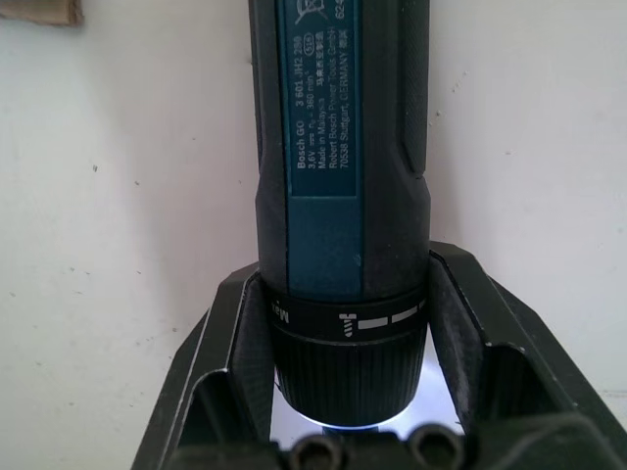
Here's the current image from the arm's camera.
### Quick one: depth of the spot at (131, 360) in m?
approximately 0.140 meters

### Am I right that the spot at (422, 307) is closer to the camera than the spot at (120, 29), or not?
yep

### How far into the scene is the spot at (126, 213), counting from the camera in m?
approximately 0.126 meters

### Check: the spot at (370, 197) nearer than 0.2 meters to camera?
yep

